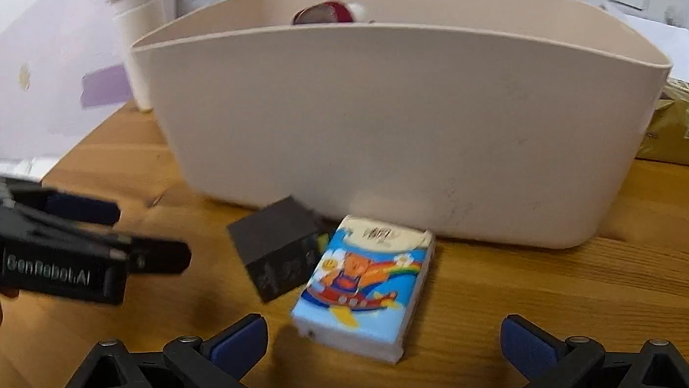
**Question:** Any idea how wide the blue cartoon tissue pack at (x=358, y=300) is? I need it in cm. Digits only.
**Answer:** 4.7

